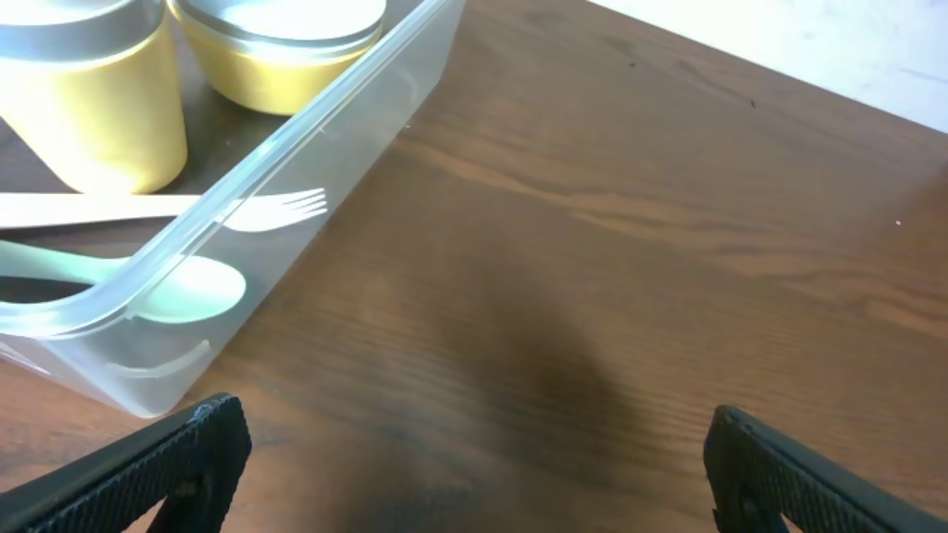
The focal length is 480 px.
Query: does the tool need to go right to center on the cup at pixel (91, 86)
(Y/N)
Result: N
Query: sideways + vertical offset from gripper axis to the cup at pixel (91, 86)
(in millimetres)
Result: left 138 millimetres / up 58 millimetres
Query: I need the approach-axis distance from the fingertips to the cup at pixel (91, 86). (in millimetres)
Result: 111 millimetres
